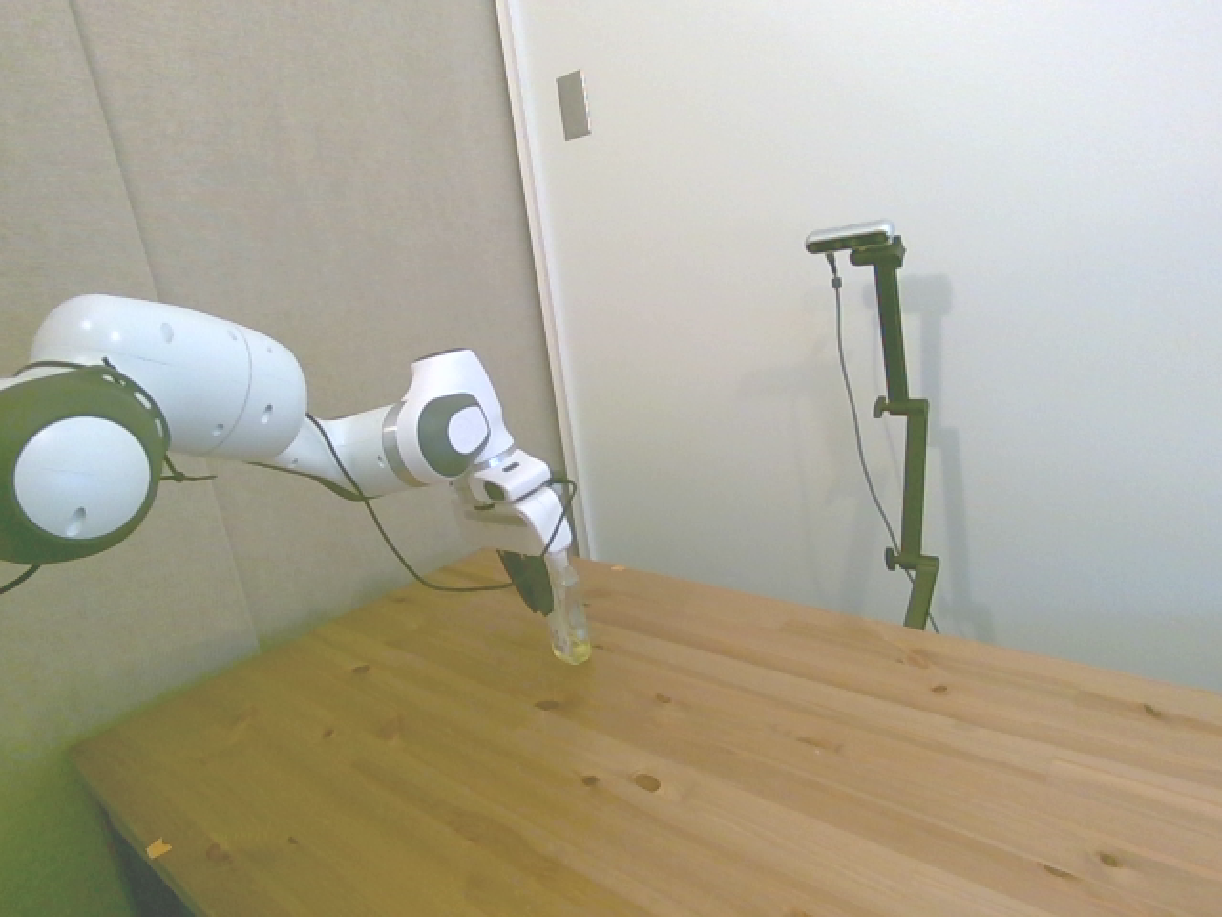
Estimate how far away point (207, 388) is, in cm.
53.6
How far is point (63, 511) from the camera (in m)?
0.408
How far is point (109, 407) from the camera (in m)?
0.435
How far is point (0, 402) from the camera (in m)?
0.402
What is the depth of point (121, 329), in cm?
49.4
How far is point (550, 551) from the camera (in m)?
0.854
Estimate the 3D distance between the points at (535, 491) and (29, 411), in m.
0.513
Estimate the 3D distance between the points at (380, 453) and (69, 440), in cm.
37.8
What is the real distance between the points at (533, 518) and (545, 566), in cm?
11.0
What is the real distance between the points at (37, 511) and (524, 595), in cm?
61.5
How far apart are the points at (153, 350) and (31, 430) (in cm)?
12.3
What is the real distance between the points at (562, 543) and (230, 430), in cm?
39.1
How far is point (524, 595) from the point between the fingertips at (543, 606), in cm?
2.9
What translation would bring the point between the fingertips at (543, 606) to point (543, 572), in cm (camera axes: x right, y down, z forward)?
0.3, -5.0, -3.9
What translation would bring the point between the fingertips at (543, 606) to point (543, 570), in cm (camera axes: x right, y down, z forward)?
0.4, -5.2, -3.9
